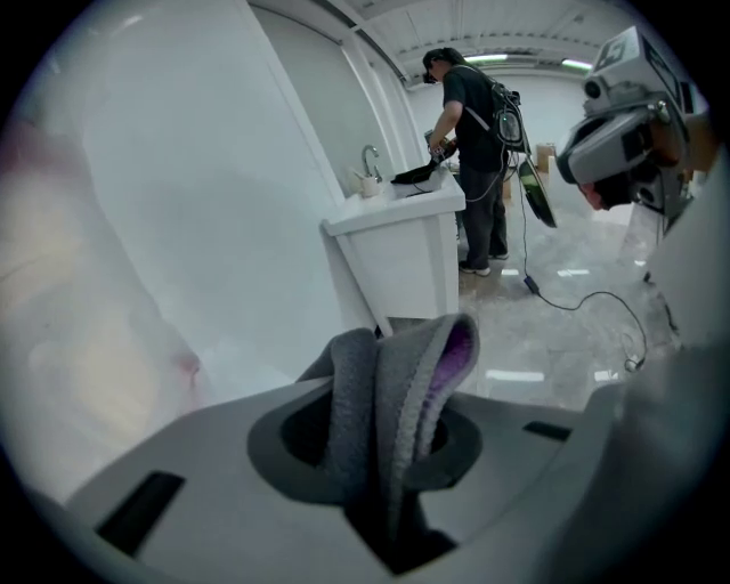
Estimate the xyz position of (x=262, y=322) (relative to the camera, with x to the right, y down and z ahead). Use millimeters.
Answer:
(-287, 87, 442)

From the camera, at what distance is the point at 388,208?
1.744 ft

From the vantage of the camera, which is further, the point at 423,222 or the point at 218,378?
the point at 423,222

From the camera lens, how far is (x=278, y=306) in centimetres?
49.0

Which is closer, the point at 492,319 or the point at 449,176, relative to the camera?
the point at 449,176

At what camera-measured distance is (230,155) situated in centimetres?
32.2

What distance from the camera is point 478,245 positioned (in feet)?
3.46

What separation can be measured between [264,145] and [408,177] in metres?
0.96

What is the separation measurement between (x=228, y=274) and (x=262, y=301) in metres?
0.12

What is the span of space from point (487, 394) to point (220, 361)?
1.02 metres

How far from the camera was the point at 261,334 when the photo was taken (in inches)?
17.22

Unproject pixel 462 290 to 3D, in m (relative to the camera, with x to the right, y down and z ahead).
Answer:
(0.716, -0.010, 1.158)

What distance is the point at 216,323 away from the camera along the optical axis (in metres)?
0.33

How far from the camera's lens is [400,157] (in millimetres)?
1721

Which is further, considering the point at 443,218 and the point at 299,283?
the point at 299,283

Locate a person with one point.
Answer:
[473,138]

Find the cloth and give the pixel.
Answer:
[394,394]

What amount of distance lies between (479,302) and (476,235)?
45.7 cm

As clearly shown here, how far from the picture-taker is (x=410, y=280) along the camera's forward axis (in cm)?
74.0
